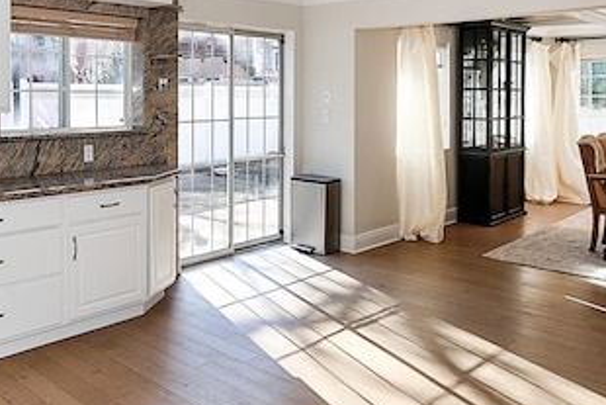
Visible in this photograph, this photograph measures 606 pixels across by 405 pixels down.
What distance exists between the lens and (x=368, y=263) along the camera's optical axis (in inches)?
236

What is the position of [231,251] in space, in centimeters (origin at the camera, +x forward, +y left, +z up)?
(600, 66, -44)

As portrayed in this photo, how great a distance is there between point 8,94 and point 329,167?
10.9ft

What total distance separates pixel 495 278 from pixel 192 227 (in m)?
2.51

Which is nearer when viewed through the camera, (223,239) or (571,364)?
(571,364)

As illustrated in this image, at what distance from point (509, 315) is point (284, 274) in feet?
5.58

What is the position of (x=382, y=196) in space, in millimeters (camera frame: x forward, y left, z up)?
(6752, -756, 72)

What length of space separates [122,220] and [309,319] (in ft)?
4.55

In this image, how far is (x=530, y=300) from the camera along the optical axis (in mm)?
5113

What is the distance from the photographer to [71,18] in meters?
4.30

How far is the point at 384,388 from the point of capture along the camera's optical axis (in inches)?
136

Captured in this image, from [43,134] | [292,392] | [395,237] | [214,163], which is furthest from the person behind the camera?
[395,237]

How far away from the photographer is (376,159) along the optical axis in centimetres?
660

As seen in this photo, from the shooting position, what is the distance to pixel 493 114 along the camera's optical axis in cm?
797

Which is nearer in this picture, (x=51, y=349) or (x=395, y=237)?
(x=51, y=349)

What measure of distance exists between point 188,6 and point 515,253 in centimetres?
377

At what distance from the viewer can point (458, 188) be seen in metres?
8.04

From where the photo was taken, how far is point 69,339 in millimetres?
3873

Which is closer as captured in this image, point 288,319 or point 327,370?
point 327,370

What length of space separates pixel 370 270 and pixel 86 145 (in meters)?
2.59

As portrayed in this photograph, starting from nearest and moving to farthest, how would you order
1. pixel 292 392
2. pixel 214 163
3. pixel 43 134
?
pixel 292 392 < pixel 43 134 < pixel 214 163

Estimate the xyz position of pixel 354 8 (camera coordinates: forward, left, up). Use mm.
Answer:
(5978, -451, 1752)

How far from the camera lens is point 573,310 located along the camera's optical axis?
4.93 meters
